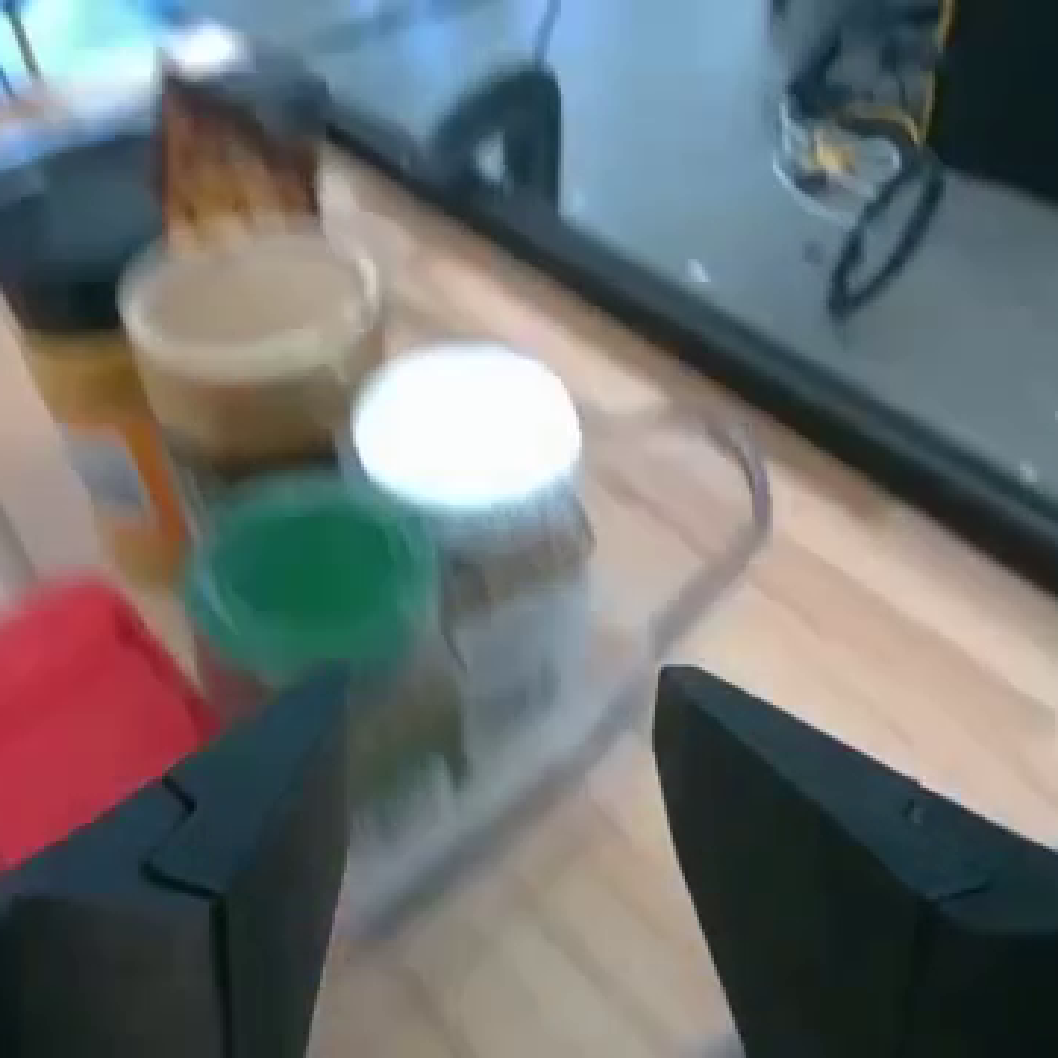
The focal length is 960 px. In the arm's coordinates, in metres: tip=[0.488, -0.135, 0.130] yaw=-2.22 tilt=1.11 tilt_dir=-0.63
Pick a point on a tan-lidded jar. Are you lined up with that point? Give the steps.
Tan-lidded jar: at (239, 318)
Spot straight below the gripper: (512, 1049)
Offset right in the image ≈ -0.056 m
Offset up in the image ≈ 0.115 m
Image right, in the arm's axes = (cos(yaw), sin(yaw)) = (cos(-2.22), sin(-2.22)) = (-0.605, -0.797)
Image up, in the arm's axes = (-sin(yaw), cos(yaw)) = (0.797, -0.605)
Move = offset right × image right + offset up × image up = -0.056 × (-0.605, -0.797) + 0.115 × (0.797, -0.605) = (0.126, -0.025) m
Goal = tip + move = (0.488, -0.135) + (0.126, -0.025) = (0.614, -0.160) m
Distance to move = √(0.126² + (-0.025)²) = 0.128 m
Lined up (within 0.02 m)? 0.128 ≥ 0.02, so no
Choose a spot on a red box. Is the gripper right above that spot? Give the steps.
Red box: at (48, 715)
Spot straight below the gripper: (512, 1049)
Offset right in the image ≈ -0.085 m
Offset up in the image ≈ 0.035 m
Image right, in the arm's axes = (cos(yaw), sin(yaw)) = (cos(-2.22), sin(-2.22)) = (-0.605, -0.797)
Image up, in the arm's axes = (-sin(yaw), cos(yaw)) = (0.797, -0.605)
Move = offset right × image right + offset up × image up = -0.085 × (-0.605, -0.797) + 0.035 × (0.797, -0.605) = (0.079, 0.047) m
Goal = tip + move = (0.488, -0.135) + (0.079, 0.047) = (0.567, -0.088) m
Distance to move = √(0.079² + 0.047²) = 0.092 m
Lined up (within 0.02 m)? 0.092 ≥ 0.02, so no
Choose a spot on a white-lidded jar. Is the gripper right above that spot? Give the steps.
White-lidded jar: at (465, 433)
Spot straight below the gripper: (512, 1049)
Offset right in the image ≈ -0.007 m
Offset up in the image ≈ 0.080 m
Image right, in the arm's axes = (cos(yaw), sin(yaw)) = (cos(-2.22), sin(-2.22)) = (-0.605, -0.797)
Image up, in the arm's axes = (-sin(yaw), cos(yaw)) = (0.797, -0.605)
Move = offset right × image right + offset up × image up = -0.007 × (-0.605, -0.797) + 0.080 × (0.797, -0.605) = (0.068, -0.043) m
Goal = tip + move = (0.488, -0.135) + (0.068, -0.043) = (0.556, -0.178) m
Distance to move = √(0.068² + (-0.043)²) = 0.080 m
Lined up (within 0.02 m)? 0.080 ≥ 0.02, so no
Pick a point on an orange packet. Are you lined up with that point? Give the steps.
Orange packet: at (233, 148)
Spot straight below the gripper: (512, 1049)
Offset right in the image ≈ -0.067 m
Offset up in the image ≈ 0.190 m
Image right, in the arm's axes = (cos(yaw), sin(yaw)) = (cos(-2.22), sin(-2.22)) = (-0.605, -0.797)
Image up, in the arm's axes = (-sin(yaw), cos(yaw)) = (0.797, -0.605)
Move = offset right × image right + offset up × image up = -0.067 × (-0.605, -0.797) + 0.190 × (0.797, -0.605) = (0.192, -0.062) m
Goal = tip + move = (0.488, -0.135) + (0.192, -0.062) = (0.680, -0.197) m
Distance to move = √(0.192² + (-0.062)²) = 0.202 m
Lined up (within 0.02 m)? 0.202 ≥ 0.02, so no
